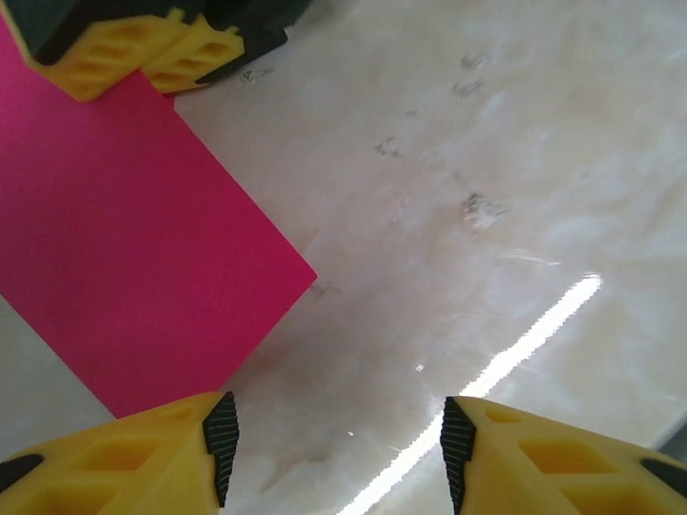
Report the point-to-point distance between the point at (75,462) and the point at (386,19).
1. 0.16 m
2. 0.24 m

1.

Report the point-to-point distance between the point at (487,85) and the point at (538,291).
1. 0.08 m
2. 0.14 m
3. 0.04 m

1.

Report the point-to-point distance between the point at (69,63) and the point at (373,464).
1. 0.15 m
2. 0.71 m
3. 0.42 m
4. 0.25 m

1.

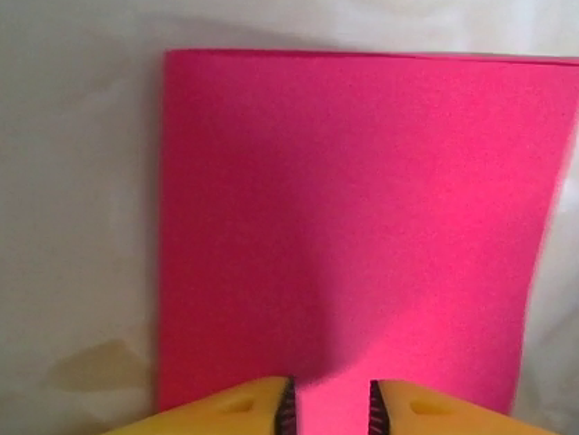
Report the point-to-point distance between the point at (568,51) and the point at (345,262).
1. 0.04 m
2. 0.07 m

2.

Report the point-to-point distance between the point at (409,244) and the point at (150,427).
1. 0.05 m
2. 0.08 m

1.

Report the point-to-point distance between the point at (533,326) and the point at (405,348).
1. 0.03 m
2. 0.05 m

2.

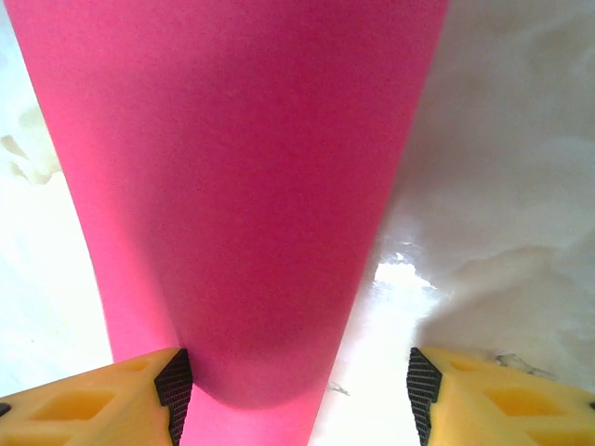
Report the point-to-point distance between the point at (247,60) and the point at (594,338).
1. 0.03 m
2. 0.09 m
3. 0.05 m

2.

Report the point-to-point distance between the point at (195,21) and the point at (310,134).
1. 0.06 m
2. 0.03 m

2.

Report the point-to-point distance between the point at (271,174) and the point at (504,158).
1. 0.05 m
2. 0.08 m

1.

